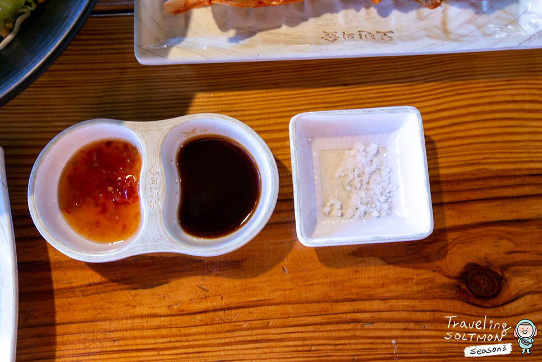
The white square dish near (x=396, y=158) is how far from the camera in inches? Depth: 9.9 in.
To grasp the white square dish near (x=396, y=158), what opening width is needed in inches? About 3.5 in across.
what is distance of the white double sauce dish near (x=151, y=186) to the camera
(in inches) Roughly 8.8 in from the viewpoint.
